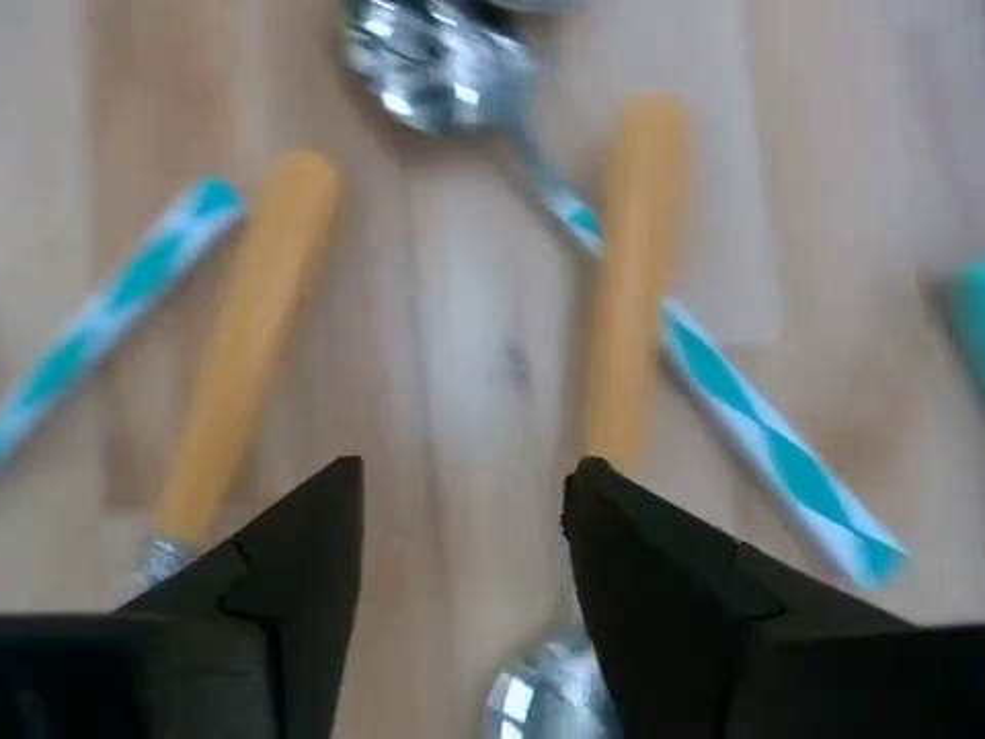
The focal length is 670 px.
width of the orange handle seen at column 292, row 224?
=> 1.7cm
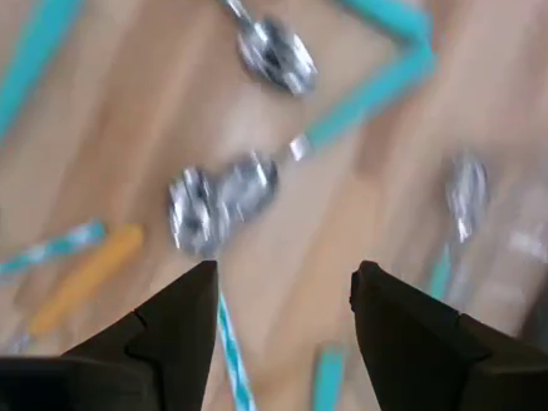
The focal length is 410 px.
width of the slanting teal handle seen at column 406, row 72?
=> 2.3cm
